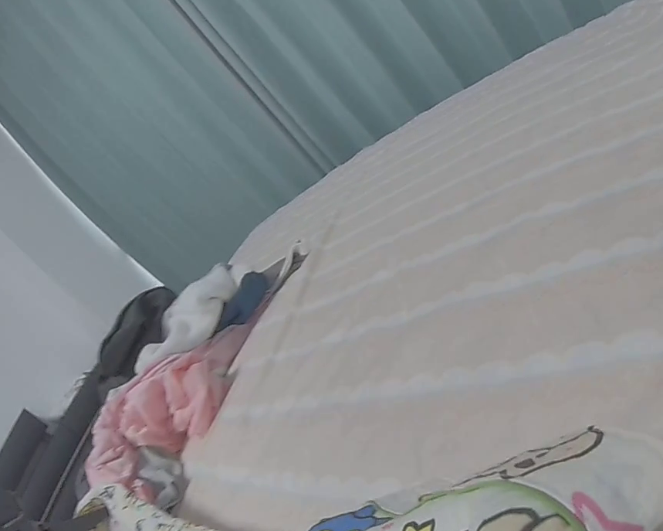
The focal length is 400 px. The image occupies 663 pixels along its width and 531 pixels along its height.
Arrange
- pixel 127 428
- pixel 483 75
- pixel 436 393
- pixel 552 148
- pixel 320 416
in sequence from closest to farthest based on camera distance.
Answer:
pixel 436 393 → pixel 320 416 → pixel 552 148 → pixel 127 428 → pixel 483 75

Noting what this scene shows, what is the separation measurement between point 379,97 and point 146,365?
115.0cm

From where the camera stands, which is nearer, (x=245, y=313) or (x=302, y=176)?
(x=245, y=313)

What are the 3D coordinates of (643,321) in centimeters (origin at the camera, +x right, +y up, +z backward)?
(15.3, -2.5, -15.7)

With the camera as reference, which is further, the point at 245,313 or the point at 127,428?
the point at 245,313

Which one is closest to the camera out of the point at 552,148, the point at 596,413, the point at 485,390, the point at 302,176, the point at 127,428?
the point at 596,413

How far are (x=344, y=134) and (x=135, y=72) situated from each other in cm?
98.9

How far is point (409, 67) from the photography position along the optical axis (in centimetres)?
126.4

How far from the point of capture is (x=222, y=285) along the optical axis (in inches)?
26.33

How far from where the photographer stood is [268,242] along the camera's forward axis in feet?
3.869

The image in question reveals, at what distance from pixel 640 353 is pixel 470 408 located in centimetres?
10.1

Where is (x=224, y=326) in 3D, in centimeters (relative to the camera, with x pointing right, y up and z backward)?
(-17.4, -9.3, -65.6)

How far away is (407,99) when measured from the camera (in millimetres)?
1339

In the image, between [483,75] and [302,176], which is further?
[302,176]

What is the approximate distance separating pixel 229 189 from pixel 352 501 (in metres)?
1.847

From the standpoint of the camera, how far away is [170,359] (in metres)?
0.586

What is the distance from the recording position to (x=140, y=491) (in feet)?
1.547

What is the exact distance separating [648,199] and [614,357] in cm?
13.0

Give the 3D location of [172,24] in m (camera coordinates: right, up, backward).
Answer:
(-0.659, 0.919, -1.486)

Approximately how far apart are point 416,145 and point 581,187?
0.554 m

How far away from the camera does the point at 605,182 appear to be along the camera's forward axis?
0.858 ft

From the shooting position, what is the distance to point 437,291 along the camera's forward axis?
12.92 inches

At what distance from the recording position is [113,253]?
255.9 cm
